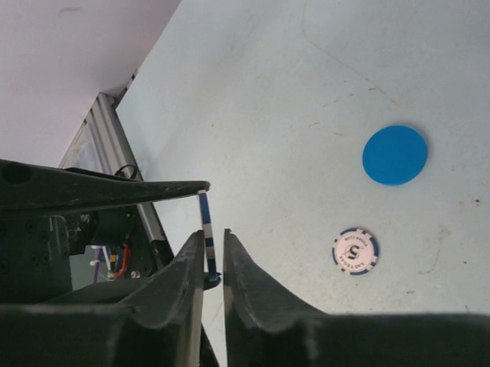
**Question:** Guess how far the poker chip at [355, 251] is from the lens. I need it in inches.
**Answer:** 11.9 inches.

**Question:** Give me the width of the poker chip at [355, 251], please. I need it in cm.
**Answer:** 3.8 centimeters.

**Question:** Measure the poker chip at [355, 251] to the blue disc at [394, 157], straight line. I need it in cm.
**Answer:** 8.5 centimeters.

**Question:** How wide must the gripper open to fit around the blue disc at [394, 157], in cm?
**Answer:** 4.8 centimeters.

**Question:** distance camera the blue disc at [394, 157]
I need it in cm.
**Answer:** 29.2 centimeters.

